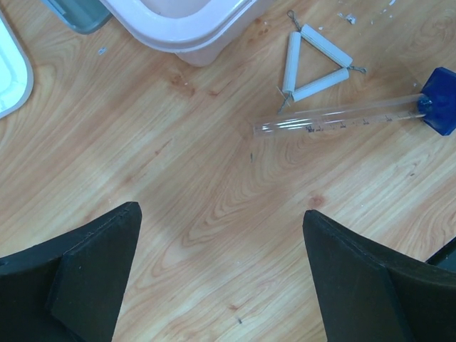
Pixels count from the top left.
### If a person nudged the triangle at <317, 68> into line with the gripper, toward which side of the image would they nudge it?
left

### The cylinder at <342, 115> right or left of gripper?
right

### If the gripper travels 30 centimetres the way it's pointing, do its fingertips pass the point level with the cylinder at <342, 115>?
yes

